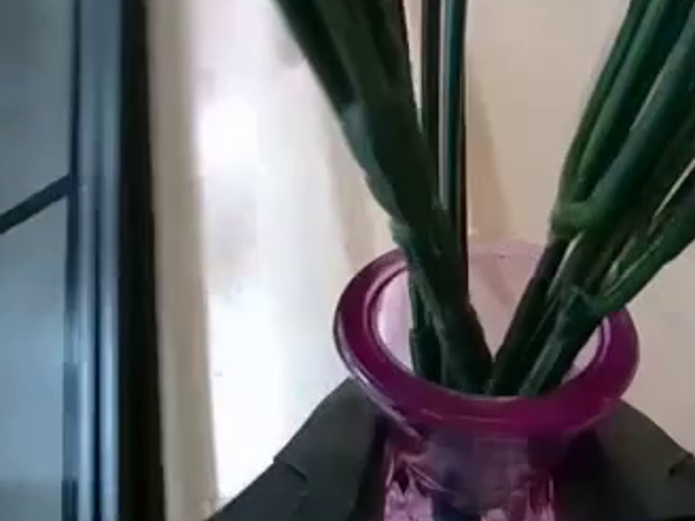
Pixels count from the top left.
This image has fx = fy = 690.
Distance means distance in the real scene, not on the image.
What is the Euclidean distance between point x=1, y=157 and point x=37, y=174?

25.0 centimeters

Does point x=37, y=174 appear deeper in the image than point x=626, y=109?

Yep

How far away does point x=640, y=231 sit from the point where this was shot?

7.5 centimeters

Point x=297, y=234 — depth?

23.0 centimeters

